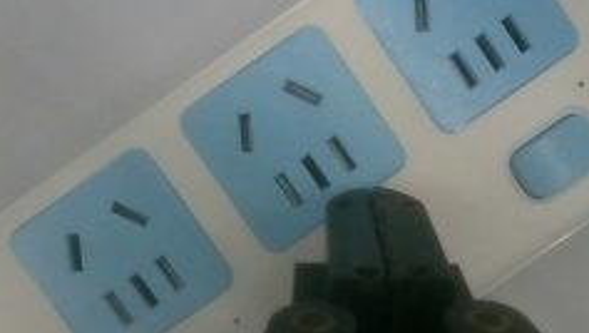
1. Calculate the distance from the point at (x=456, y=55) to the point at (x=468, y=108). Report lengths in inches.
Estimated: 0.4 in.
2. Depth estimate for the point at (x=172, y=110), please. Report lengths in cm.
It's 10.9 cm away.
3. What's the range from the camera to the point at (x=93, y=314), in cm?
It's roughly 11.0 cm from the lens.
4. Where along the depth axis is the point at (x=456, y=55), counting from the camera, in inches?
4.2 in.
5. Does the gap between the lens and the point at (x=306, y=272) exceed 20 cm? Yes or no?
No.
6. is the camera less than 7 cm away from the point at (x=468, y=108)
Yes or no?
No.
